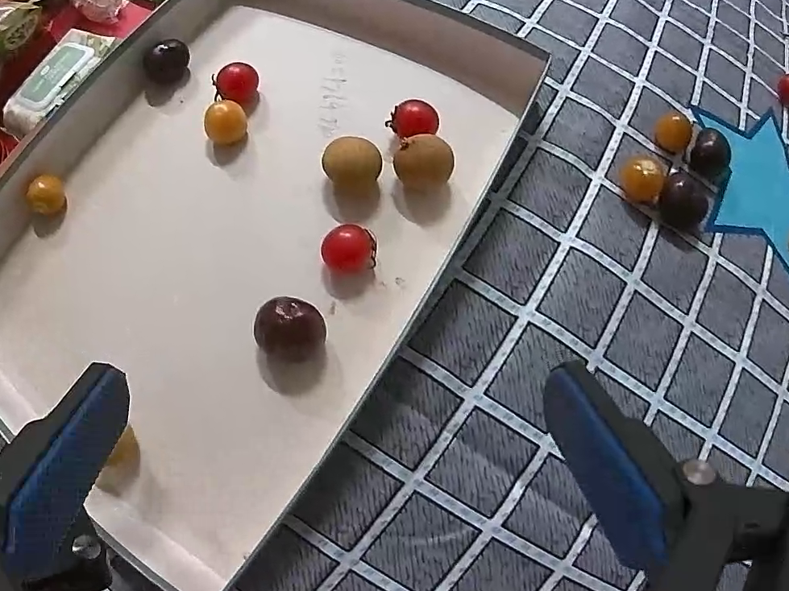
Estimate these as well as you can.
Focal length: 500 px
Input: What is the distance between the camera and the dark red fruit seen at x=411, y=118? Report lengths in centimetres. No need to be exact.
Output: Approximately 22 cm
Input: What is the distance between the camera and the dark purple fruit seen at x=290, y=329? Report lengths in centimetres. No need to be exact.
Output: Approximately 18 cm
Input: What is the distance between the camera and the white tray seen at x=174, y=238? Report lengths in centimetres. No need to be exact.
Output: Approximately 23 cm
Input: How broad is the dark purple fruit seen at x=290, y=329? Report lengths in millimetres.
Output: Approximately 28 mm
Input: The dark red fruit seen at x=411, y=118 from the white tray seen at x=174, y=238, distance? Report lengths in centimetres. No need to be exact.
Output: Approximately 12 cm
